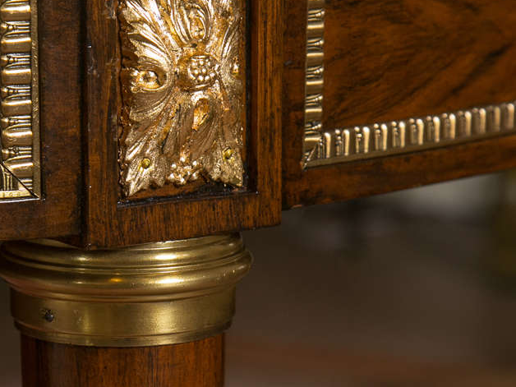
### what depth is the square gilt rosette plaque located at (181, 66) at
Roughly 55.1 centimeters.

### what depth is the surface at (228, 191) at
Roughly 57.1 centimeters.

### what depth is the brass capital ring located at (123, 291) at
Roughly 58.6 centimeters.

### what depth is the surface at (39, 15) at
Roughly 53.1 centimeters.

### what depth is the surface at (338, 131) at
Roughly 58.8 centimeters.

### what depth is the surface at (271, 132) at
Roughly 57.0 centimeters.

